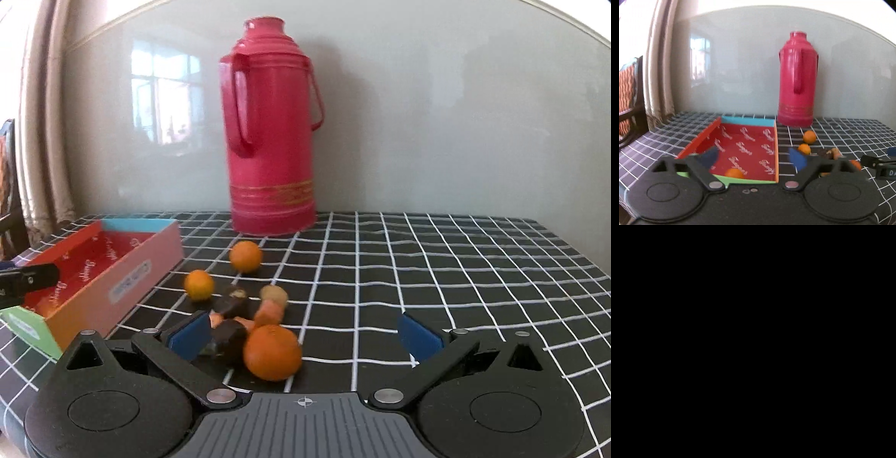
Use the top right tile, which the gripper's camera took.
### What is the true 3D distance from pixel (651,91) to the red box @ (740,147)?
1) 0.18 metres
2) 0.94 metres
3) 0.32 metres
4) 0.55 metres
4

### What is the true 3D distance from pixel (783,51) to pixel (688,113)?
1) 0.52 metres
2) 0.30 metres
1

### What is the true 3D distance from pixel (650,120) to pixel (786,16)?
1) 0.32 metres
2) 0.53 metres
3) 0.87 metres
4) 1.42 metres
3

### What is the true 3D distance from pixel (742,150) to pixel (822,127)?
1) 0.32 metres
2) 0.62 metres
1

### How far does the camera sit from the red box @ (740,147)?
1) 0.33 metres
2) 0.17 metres
1

### Pixel (651,91) is how far from the camera?
1) 0.28 metres
2) 0.49 metres
2

